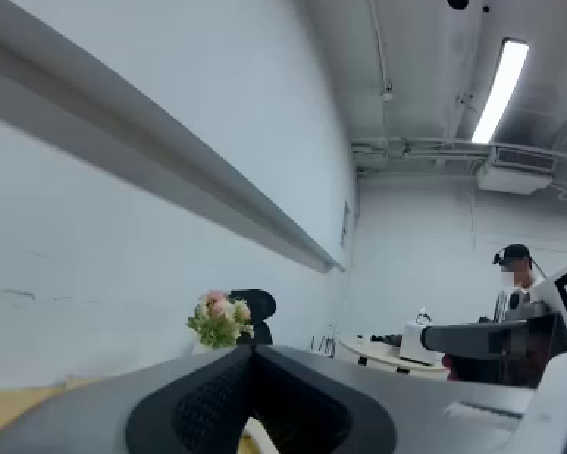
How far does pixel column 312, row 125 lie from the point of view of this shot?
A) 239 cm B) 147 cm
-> B) 147 cm
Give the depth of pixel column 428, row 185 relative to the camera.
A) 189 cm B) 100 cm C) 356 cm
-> C) 356 cm
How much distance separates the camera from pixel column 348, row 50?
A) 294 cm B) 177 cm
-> B) 177 cm
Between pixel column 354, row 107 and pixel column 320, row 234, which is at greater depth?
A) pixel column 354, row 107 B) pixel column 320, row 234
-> A) pixel column 354, row 107
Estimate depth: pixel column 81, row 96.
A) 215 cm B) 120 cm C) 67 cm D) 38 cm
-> D) 38 cm
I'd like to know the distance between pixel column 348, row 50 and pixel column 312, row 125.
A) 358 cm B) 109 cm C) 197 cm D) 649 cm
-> B) 109 cm
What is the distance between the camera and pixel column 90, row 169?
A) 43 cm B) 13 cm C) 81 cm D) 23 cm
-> A) 43 cm
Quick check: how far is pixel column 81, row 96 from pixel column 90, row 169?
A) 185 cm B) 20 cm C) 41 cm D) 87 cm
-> B) 20 cm
